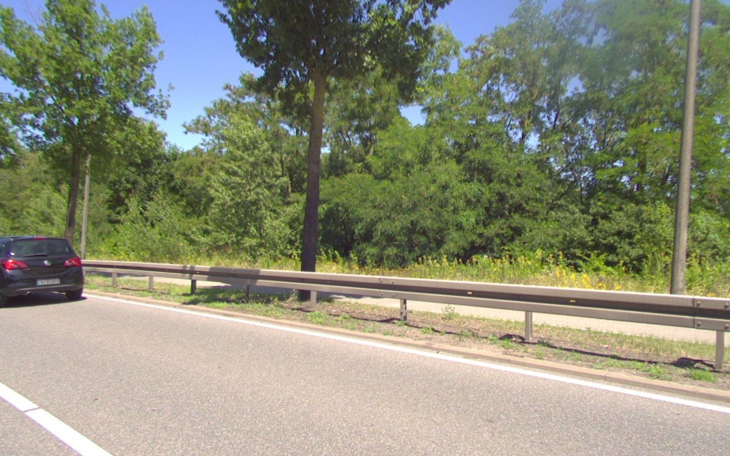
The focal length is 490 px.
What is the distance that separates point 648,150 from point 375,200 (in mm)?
9526

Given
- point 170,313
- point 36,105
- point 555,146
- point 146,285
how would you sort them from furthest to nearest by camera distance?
1. point 555,146
2. point 36,105
3. point 146,285
4. point 170,313

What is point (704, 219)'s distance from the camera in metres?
15.9

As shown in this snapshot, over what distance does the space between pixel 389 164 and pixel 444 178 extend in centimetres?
300

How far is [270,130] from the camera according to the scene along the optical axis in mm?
28473

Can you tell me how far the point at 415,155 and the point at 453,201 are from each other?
12.2 ft

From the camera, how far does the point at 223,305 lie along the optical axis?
30.8 feet

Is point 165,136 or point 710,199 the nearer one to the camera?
point 165,136

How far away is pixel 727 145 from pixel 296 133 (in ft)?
81.6

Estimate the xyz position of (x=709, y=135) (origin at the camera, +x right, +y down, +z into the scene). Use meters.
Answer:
(11.60, -3.02, 16.32)

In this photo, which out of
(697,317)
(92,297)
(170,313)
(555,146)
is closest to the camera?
(697,317)

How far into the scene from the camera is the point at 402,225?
17.8 metres

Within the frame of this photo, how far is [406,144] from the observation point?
2069 centimetres

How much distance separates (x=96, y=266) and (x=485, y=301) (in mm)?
8501

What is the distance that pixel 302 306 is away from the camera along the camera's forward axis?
9320mm

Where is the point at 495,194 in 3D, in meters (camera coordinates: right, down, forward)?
(5.15, -1.27, 19.23)

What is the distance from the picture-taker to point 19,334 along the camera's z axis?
25.0 feet

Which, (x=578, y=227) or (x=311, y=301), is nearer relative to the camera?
(x=311, y=301)

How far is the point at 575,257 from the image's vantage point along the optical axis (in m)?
17.6

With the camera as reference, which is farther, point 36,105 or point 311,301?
point 36,105

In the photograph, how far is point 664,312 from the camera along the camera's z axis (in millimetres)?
4883

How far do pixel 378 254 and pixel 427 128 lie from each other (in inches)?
318

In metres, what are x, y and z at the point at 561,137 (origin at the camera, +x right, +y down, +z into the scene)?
(7.68, -3.43, 18.99)
